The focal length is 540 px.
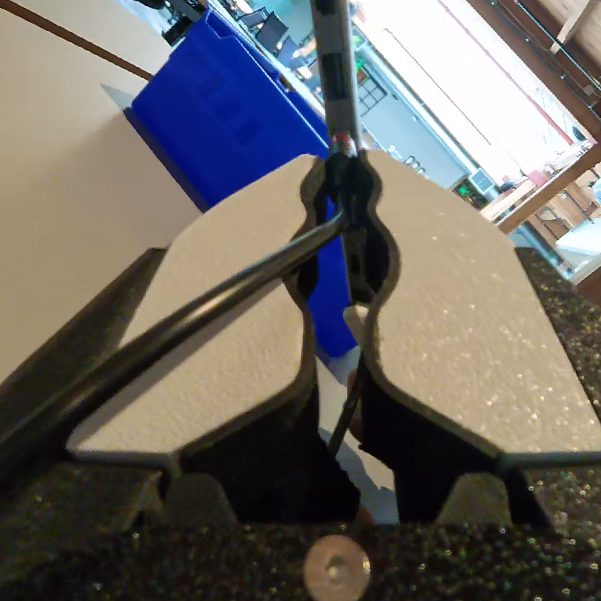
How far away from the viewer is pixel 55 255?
0.232 metres

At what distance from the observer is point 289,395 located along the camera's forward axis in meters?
0.074

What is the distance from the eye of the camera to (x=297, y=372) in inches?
3.01

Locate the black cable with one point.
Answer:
(161, 338)

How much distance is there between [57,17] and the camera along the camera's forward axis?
42.7 centimetres

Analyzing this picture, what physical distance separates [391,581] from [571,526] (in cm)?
2.1

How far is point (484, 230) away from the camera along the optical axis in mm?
98

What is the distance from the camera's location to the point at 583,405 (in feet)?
0.232

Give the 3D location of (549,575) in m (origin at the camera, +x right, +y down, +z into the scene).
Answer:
(0.023, 0.025, 0.054)

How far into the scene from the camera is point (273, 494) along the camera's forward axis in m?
0.197

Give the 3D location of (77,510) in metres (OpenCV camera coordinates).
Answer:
(-0.023, 0.021, 0.065)

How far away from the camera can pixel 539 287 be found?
86mm

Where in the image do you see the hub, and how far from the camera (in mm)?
(329, 29), 133 mm

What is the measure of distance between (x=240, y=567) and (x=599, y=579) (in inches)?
1.31
